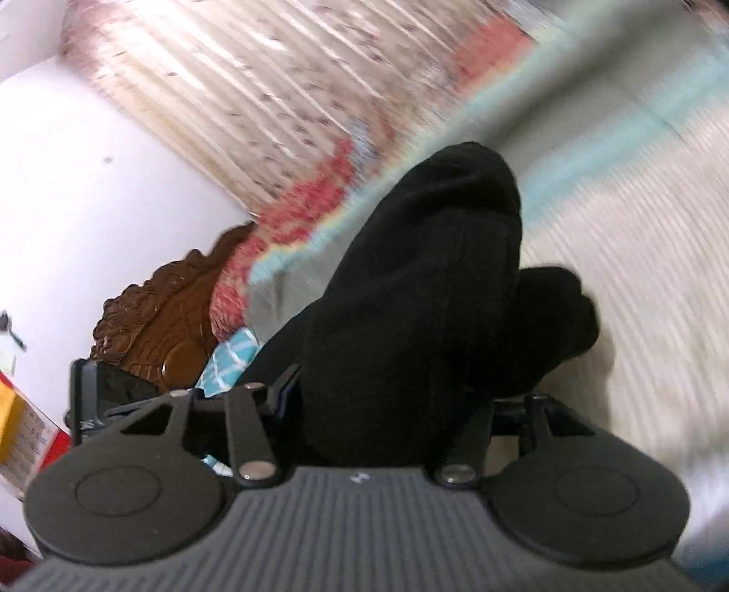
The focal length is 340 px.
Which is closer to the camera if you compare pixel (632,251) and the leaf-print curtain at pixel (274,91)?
The closer one is pixel (632,251).

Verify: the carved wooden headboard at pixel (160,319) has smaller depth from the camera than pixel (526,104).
no

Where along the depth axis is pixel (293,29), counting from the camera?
Around 105.7 cm.

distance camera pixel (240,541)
I'd say 3.9 cm.

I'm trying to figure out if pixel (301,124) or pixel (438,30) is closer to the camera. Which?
The nearer one is pixel (438,30).

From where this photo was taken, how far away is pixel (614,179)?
I'd say 28.2 cm.

